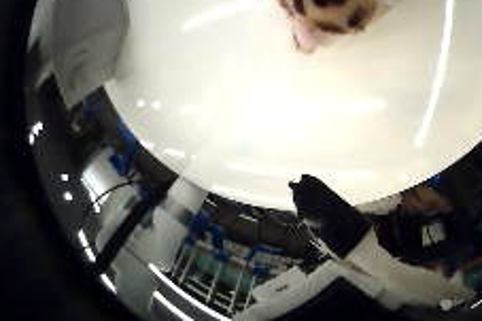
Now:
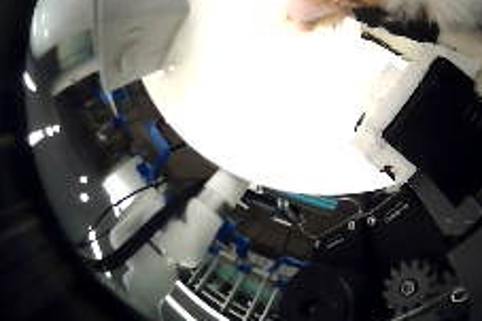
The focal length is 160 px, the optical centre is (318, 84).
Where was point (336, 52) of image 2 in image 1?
[269, 92]
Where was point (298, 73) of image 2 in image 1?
[231, 108]
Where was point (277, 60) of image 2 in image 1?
[209, 92]
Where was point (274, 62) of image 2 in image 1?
[207, 94]
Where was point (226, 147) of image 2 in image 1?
[179, 161]
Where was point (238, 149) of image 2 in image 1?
[191, 165]
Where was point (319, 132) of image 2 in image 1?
[261, 164]
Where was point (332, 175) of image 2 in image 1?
[280, 197]
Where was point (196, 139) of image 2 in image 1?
[153, 148]
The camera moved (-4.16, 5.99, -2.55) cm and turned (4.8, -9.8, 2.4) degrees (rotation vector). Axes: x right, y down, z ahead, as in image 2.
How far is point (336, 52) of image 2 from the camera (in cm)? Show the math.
Same point in image 1: (269, 92)
Lens distortion: small
Without the rotation = (269, 92) rotated by (-4.8, 9.8, -2.4) degrees = (298, 106)
Shift in y = 106 - 52 = 54 px
Pixels from centre = 106 - 84 = 22 px
Depth = (focal length * move down - pixels from centre * move ahead) / shift = (160 * 5.99 - 22 * (-2.55)) / 54 = (958.4 - (-56.1)) / 54 = 1014.5 / 54 = 18.8 cm
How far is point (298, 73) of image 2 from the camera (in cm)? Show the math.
Same point in image 1: (231, 108)
Lens distortion: too large to triangulate
Depth ~ 20.4 cm
